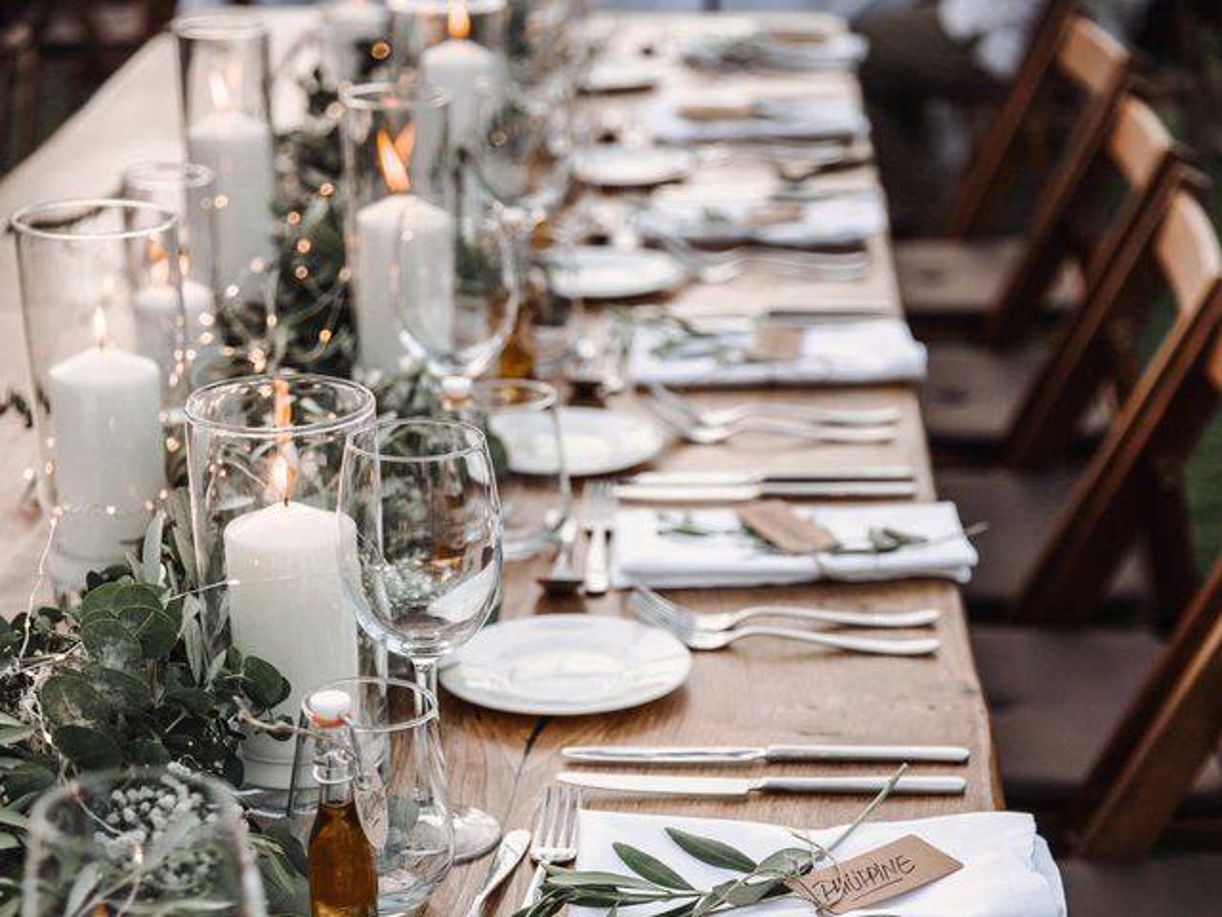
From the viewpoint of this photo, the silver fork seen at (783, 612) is 1.75 metres away.
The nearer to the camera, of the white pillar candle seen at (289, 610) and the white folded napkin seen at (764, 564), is the white pillar candle.
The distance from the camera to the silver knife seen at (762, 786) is 1.53 metres.
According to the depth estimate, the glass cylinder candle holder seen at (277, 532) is 1.47 metres from the camera.
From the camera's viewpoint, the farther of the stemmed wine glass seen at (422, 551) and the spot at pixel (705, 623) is the spot at pixel (705, 623).
